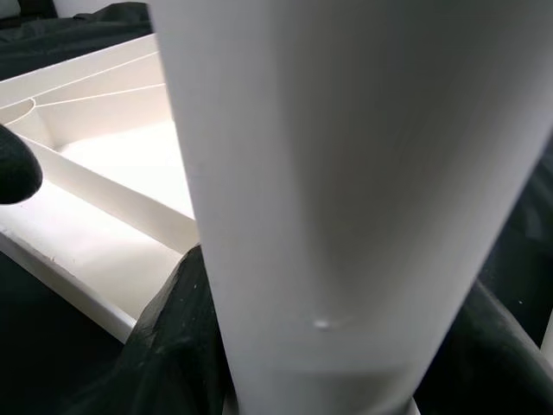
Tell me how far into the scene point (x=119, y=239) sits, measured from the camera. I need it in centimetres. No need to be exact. 20
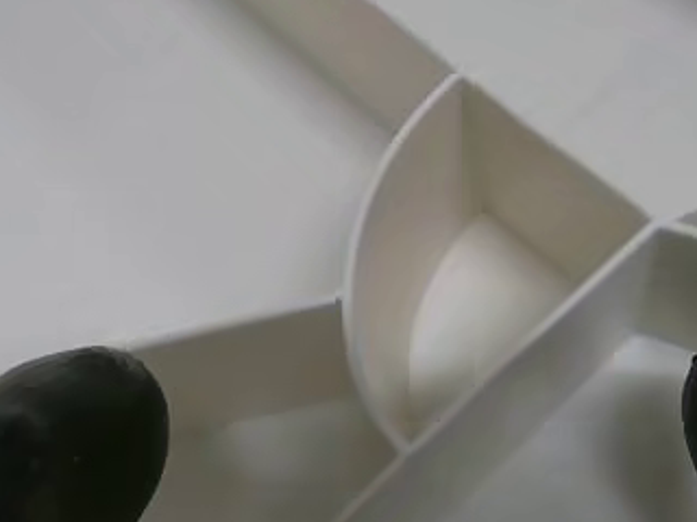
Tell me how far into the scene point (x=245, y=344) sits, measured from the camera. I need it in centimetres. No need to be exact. 11
